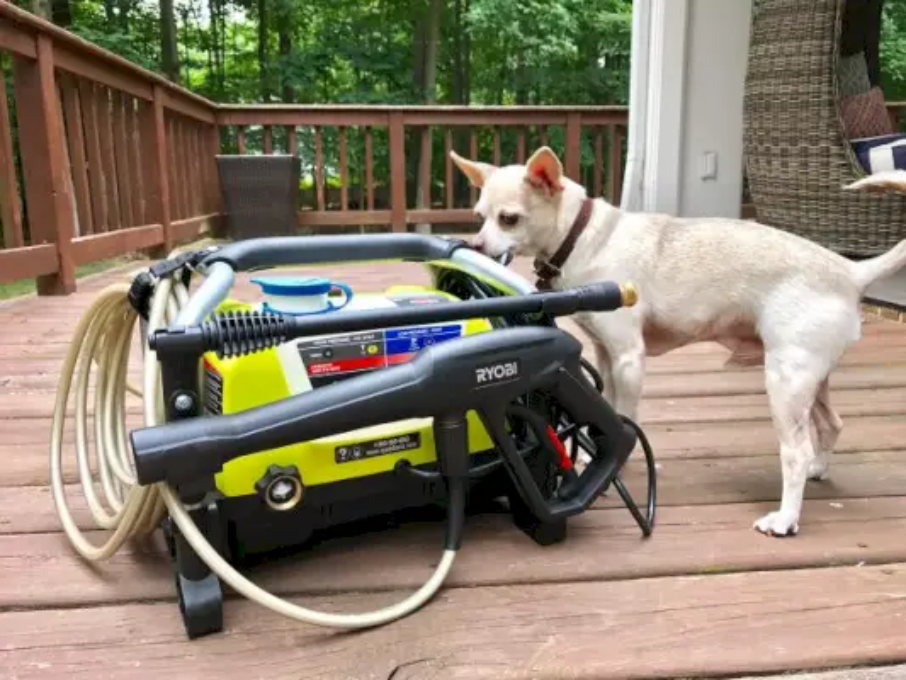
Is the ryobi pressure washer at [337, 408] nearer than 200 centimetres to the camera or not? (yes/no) Yes
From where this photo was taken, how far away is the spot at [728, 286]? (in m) Approximately 1.247 metres
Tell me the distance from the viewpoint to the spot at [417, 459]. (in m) Approximately 1.085 metres
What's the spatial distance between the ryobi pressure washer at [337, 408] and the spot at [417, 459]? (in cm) Approximately 13.6 centimetres
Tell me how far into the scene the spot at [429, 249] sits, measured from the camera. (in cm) Approximately 121.5 centimetres
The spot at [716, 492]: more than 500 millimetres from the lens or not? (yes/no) Yes
